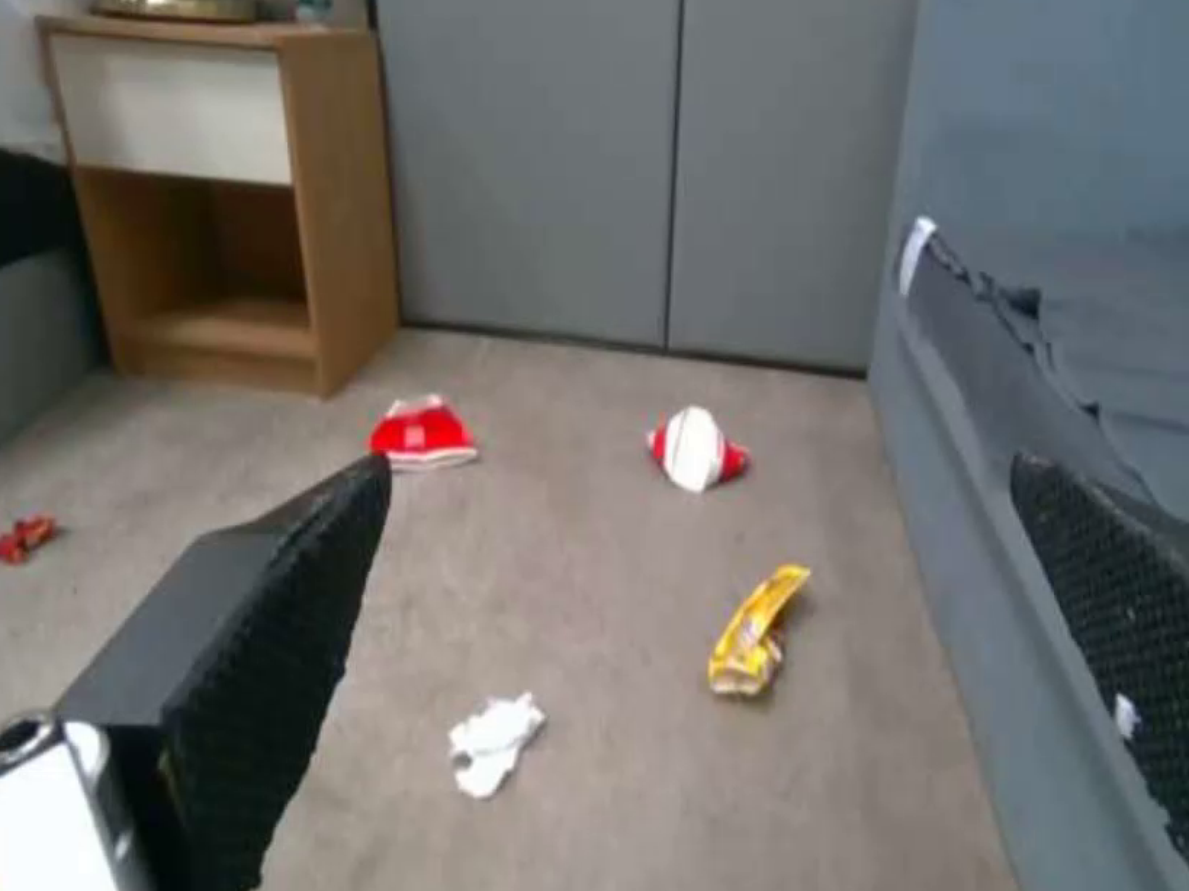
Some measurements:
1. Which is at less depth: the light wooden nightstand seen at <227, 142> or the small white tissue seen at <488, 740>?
small white tissue
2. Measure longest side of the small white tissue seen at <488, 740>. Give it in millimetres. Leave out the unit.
98
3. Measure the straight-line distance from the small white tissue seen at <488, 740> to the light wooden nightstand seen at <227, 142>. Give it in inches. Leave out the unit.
32.6
